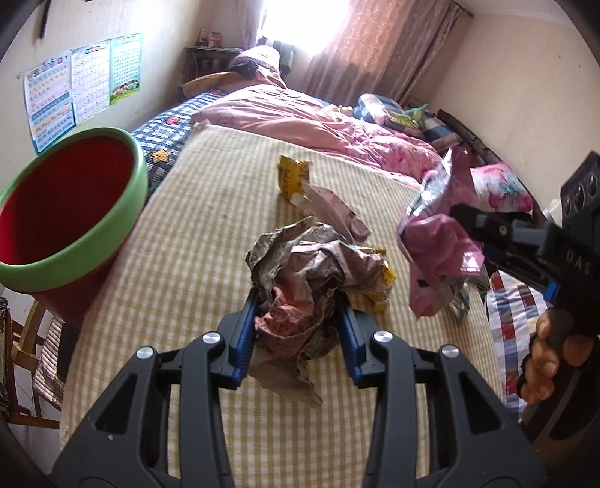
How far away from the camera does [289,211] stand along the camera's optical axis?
296 millimetres

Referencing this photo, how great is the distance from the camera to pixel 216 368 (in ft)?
0.201

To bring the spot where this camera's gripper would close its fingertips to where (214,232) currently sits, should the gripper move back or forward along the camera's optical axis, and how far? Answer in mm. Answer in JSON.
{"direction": "forward", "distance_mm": 107}

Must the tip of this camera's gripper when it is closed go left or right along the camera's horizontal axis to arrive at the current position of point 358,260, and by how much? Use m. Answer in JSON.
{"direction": "right", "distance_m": 0.027}

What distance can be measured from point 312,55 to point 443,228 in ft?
9.532

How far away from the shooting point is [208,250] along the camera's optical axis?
0.221 metres

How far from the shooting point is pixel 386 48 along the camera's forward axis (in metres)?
1.862

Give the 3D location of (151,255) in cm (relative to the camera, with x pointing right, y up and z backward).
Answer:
(-14.5, -1.9, -19.3)

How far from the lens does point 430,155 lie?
4.147 ft

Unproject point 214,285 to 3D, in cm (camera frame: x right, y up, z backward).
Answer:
(-7.8, -4.6, -20.0)

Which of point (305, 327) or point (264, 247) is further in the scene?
point (264, 247)

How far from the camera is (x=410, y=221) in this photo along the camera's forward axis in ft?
0.386

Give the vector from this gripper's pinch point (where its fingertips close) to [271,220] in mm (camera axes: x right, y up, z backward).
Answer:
(-32, 53, -146)

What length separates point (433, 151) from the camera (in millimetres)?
1384

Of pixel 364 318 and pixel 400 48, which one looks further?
pixel 400 48

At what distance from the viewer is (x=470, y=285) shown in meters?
0.329

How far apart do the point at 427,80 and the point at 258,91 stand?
2.270 m

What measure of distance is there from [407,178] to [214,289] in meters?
1.104

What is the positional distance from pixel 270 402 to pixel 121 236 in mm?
193

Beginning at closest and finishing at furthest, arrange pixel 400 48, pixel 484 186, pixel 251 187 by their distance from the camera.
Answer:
pixel 251 187
pixel 484 186
pixel 400 48

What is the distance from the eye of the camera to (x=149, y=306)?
0.163 m

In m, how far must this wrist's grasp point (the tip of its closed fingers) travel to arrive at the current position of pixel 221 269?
0.111

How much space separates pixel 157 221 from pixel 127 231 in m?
0.047

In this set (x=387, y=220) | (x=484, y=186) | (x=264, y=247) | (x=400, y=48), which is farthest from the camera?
(x=400, y=48)

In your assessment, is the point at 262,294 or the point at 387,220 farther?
the point at 387,220

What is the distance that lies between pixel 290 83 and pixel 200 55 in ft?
3.909

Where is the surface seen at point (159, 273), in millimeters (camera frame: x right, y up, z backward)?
(-130, -36, -185)
